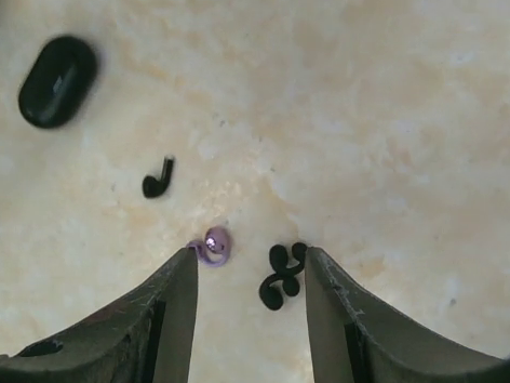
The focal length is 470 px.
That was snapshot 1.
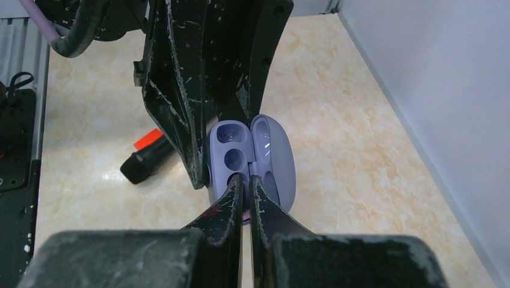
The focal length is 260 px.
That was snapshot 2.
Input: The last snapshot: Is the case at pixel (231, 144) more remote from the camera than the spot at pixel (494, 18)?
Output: Nope.
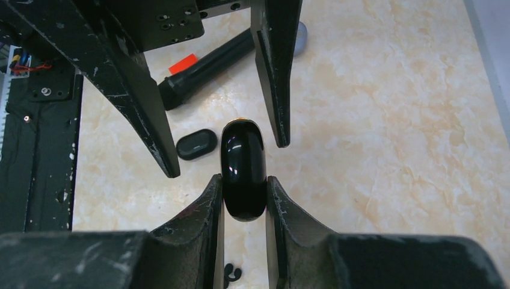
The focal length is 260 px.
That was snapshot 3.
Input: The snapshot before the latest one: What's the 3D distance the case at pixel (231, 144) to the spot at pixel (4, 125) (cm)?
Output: 46.5 cm.
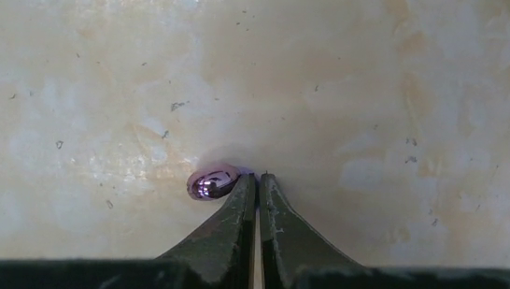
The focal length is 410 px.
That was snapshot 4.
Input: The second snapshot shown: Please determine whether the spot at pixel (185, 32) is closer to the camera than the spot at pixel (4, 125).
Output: Yep.
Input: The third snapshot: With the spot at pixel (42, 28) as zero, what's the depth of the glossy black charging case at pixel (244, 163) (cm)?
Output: 3.6 cm.
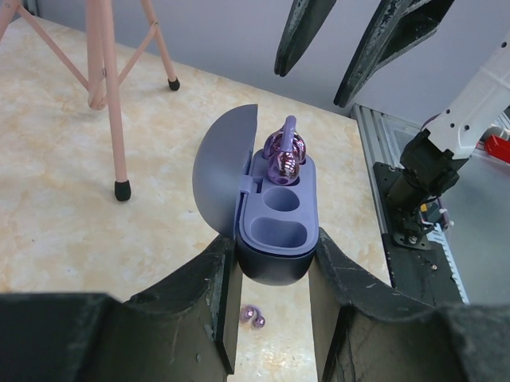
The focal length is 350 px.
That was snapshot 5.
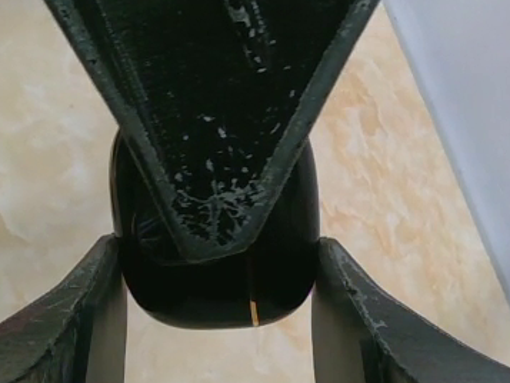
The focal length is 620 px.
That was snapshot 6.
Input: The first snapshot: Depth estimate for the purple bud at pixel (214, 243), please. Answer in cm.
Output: 31.0 cm.
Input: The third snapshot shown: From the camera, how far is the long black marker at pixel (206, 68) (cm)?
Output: 41.4 cm.
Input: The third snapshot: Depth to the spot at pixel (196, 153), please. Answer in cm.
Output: 39.8 cm.
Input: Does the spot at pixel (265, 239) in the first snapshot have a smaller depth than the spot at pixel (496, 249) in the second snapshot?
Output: Yep.
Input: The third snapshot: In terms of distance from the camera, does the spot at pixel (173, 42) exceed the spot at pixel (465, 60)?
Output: Nope.
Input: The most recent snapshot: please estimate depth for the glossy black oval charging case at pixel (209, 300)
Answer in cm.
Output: 13.1 cm.
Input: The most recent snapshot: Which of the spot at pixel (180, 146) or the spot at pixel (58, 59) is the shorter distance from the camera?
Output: The spot at pixel (180, 146).
